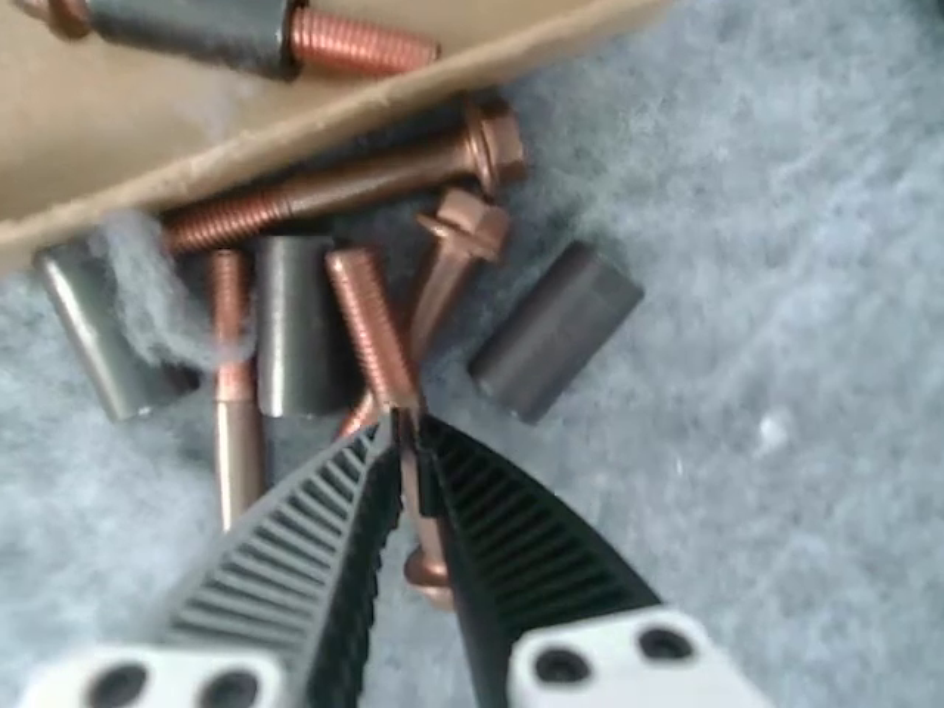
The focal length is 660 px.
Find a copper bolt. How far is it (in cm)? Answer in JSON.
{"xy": [370, 317], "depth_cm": 13.3}
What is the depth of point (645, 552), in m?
0.150
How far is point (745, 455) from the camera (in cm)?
14.5
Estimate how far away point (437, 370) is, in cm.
15.0
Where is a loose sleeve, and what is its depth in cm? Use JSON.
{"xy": [558, 334], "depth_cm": 14.0}
